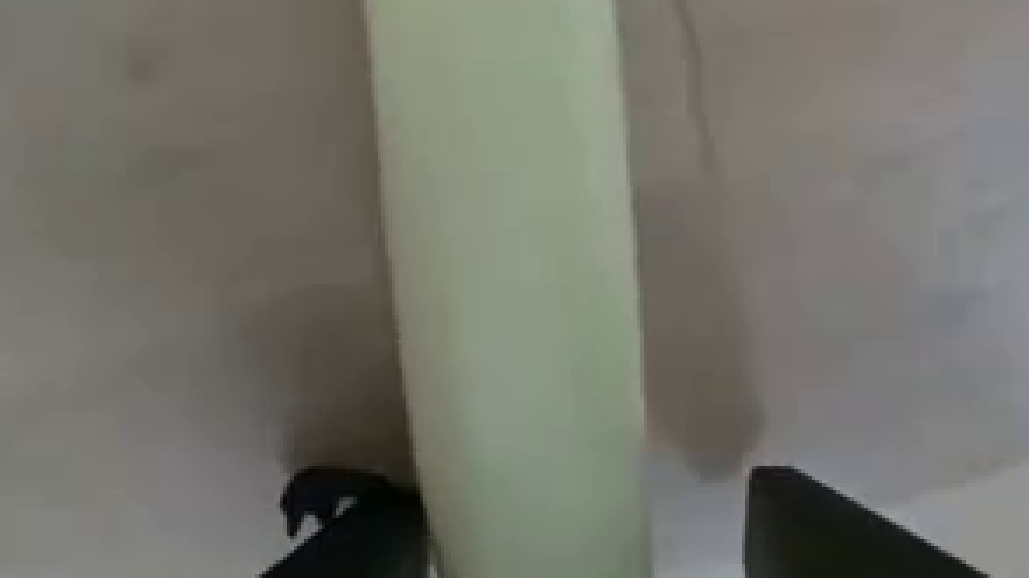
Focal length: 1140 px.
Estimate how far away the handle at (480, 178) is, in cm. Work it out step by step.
Actual size ≈ 1.5 cm
Endpoints: (379, 188), (626, 166)
Size in pixels = √((626 - 379)² + (188 - 166)²) = 248 px
Distance = focal length · actual size / size in pixels = 1140 · 1.5 / 248 = 6.9 cm
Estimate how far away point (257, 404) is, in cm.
8.7
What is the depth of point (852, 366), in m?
0.09
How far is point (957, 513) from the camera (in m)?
0.10
